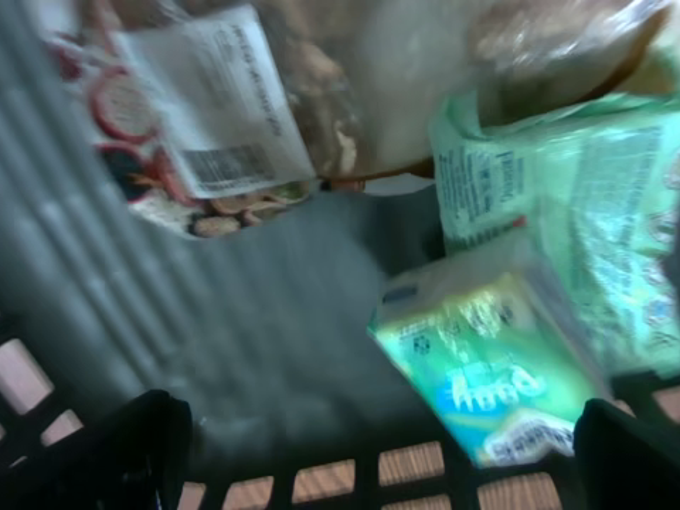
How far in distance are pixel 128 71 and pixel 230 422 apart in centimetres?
15.2

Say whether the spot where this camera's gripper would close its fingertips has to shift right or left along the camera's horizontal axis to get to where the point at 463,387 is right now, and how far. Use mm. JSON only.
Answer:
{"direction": "right", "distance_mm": 30}

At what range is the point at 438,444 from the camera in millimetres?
181

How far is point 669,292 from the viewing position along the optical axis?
13.7cm

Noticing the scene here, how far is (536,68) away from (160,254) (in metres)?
0.145

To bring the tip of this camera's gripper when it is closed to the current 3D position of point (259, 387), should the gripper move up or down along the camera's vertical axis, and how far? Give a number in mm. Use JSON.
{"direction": "down", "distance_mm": 24}

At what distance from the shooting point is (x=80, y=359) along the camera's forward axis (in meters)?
0.198

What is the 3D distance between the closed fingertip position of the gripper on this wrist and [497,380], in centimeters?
5.2

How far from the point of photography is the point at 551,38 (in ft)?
0.366

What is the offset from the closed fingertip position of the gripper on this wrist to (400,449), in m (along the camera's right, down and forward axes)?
(0.018, 0.046, 0.091)

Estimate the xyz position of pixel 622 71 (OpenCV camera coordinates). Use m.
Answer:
(0.074, -0.048, 0.114)

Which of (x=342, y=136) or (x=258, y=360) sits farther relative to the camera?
(x=258, y=360)

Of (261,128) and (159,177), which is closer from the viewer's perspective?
(261,128)

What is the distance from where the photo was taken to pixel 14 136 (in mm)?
168

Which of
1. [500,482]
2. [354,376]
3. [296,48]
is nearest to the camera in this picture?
[296,48]

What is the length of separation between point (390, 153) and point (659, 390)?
13.5 centimetres

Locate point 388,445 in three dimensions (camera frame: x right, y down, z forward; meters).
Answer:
(0.021, 0.079, 0.190)

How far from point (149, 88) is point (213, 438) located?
156 mm

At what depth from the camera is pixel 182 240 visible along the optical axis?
0.179 meters

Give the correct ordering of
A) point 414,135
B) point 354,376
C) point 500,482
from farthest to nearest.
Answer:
point 354,376, point 500,482, point 414,135

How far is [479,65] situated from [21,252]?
176 millimetres

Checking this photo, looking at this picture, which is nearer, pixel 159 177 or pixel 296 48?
pixel 296 48

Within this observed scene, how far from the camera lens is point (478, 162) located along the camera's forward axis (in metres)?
0.122

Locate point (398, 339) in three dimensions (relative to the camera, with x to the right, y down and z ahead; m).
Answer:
(0.017, 0.024, 0.131)

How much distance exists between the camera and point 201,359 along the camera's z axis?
0.656 ft

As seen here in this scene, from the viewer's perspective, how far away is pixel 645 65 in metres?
0.112

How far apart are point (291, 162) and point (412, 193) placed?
0.047 metres
